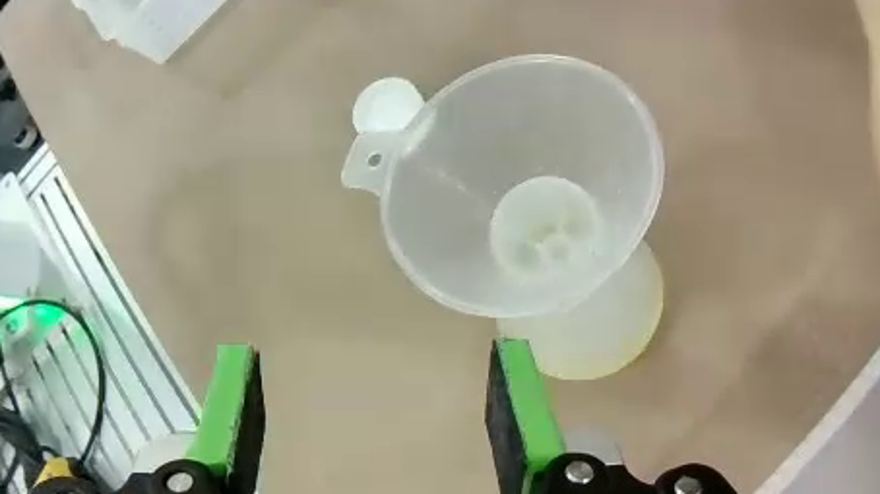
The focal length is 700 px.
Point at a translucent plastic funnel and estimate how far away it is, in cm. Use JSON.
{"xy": [520, 185], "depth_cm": 28.5}
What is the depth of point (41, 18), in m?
0.737
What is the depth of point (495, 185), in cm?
28.4
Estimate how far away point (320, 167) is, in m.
0.524
